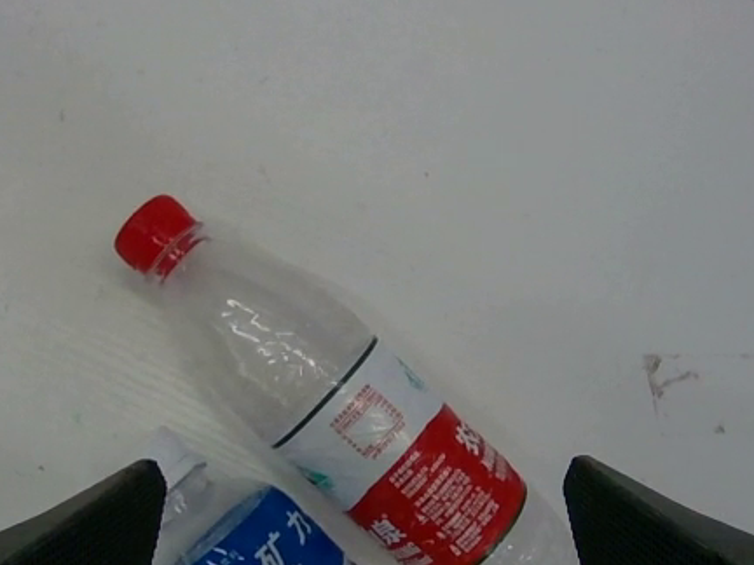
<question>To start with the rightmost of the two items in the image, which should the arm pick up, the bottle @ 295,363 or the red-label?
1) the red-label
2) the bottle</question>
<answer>1</answer>
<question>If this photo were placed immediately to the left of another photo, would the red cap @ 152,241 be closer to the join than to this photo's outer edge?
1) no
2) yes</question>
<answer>1</answer>
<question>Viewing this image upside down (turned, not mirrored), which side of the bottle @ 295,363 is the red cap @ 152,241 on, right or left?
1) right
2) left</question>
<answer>1</answer>
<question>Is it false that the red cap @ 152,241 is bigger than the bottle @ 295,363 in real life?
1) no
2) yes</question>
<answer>2</answer>
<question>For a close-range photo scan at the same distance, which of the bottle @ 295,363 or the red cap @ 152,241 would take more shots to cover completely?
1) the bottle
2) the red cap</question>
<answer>1</answer>
